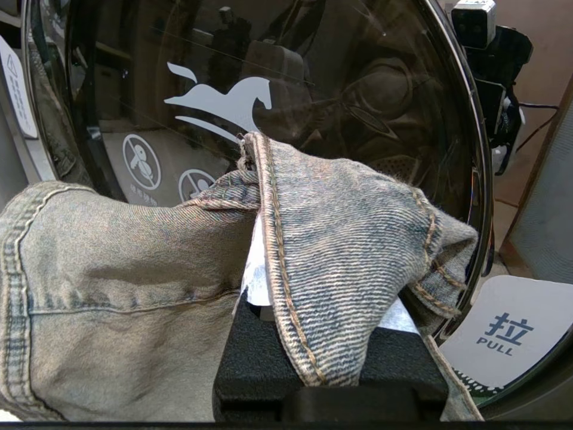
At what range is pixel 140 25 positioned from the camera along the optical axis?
10.64 inches

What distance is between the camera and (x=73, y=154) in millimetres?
390

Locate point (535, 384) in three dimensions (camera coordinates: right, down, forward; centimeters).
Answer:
(16.2, 11.1, 25.3)

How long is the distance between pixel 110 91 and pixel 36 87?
95 mm

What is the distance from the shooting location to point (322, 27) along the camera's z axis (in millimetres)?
210

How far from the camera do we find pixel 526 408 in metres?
0.27

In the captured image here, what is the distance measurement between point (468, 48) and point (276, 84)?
11.1cm

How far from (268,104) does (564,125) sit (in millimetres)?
160

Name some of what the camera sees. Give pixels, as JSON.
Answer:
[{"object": "faded blue denim garment", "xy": [128, 269]}]

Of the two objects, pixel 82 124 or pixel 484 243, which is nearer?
pixel 484 243

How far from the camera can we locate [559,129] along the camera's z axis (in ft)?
0.56

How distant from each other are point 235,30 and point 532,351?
26.8 centimetres

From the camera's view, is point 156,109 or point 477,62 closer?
point 477,62

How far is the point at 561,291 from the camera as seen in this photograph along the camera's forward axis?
21.0cm

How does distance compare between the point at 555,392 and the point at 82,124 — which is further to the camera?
the point at 82,124

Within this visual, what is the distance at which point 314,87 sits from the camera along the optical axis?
0.757ft

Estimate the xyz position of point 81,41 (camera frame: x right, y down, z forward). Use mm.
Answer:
(-166, -140, 305)

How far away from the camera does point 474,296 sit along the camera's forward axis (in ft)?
0.76
